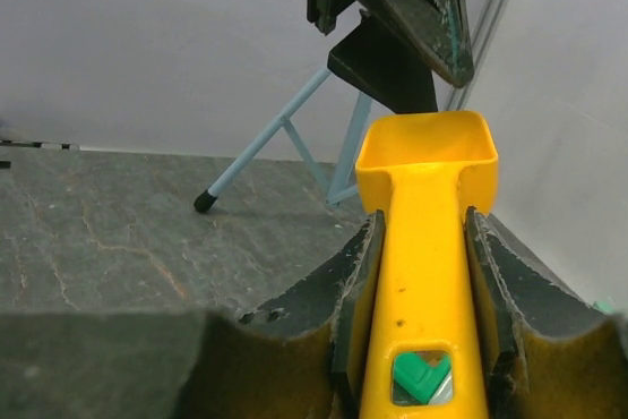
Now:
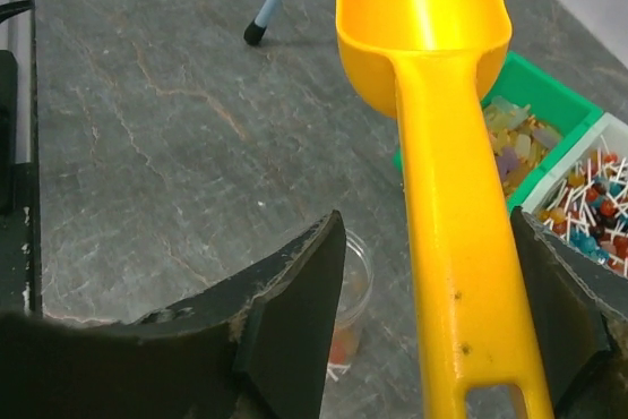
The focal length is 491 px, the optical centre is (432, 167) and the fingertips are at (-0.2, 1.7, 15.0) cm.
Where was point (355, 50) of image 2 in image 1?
[365, 173]
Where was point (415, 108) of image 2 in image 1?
[402, 193]
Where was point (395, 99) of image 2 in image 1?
[386, 196]
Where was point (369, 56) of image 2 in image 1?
[374, 174]
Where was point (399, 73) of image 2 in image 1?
[395, 178]
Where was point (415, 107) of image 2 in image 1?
[402, 192]
